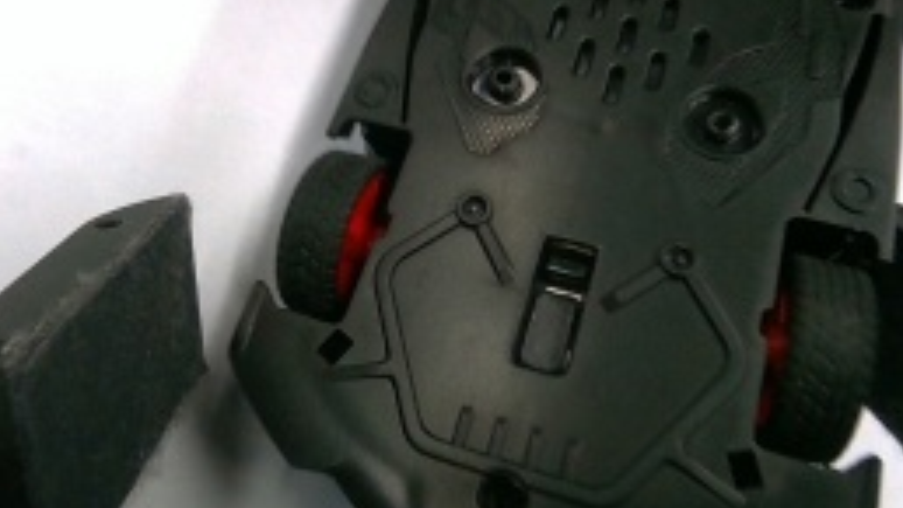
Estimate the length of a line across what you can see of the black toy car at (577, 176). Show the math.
Physical span ~ 6.3 cm
Endpoints: (321, 161), (890, 195)
Span in the image = sqrt((890 - 321)**2 + (195 - 161)**2) = 570 px
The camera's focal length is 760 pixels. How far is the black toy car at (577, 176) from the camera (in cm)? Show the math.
Depth = focal length * physical span / span in the image = 760 * 6.3 / 570 = 8.4 cm
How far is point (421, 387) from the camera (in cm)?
7.8
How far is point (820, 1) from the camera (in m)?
0.09
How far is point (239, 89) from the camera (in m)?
0.12
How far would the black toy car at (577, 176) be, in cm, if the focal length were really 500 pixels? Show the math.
Depth = focal length * physical span / span in the image = 500 * 6.3 / 570 = 5.5 cm
